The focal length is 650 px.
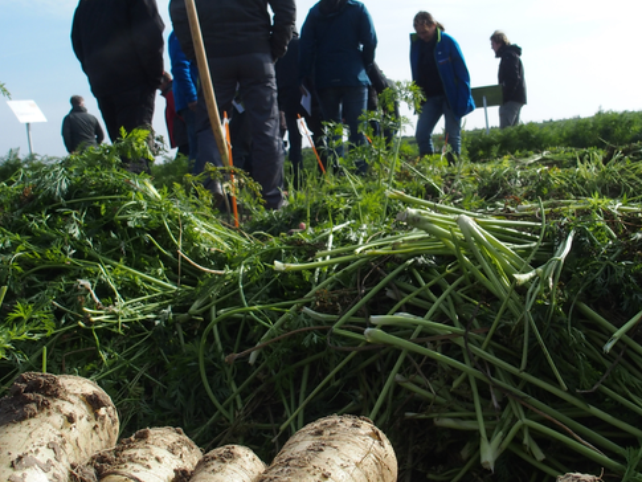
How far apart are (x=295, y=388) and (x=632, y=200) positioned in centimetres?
222

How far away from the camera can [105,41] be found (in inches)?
237

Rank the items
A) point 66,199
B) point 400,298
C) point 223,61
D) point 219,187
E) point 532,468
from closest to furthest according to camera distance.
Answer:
point 532,468 → point 400,298 → point 66,199 → point 219,187 → point 223,61

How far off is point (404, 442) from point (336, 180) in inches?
81.1

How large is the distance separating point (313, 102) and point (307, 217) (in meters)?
4.90

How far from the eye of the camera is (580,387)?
6.91 ft

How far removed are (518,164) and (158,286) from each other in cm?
344

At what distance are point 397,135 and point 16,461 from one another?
9.10ft

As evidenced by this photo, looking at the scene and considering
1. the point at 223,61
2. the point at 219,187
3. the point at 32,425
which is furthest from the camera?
the point at 223,61

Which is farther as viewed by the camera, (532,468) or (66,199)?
(66,199)

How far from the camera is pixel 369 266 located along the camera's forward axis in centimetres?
271

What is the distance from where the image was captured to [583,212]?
2720mm

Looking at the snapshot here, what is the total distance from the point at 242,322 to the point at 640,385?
150 cm

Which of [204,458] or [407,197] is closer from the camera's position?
[204,458]

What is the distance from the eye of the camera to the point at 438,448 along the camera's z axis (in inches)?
87.3

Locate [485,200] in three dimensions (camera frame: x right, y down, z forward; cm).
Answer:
(97, -24, 380)

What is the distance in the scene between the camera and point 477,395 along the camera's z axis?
2111mm

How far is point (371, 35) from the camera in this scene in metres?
6.63

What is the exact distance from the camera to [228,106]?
5861mm

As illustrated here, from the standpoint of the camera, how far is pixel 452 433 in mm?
2235

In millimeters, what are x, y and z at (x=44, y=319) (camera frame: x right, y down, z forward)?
(-1088, 309, 2593)

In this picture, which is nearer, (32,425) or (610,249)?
(32,425)

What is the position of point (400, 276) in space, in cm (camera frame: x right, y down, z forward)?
(33, 14, 266)
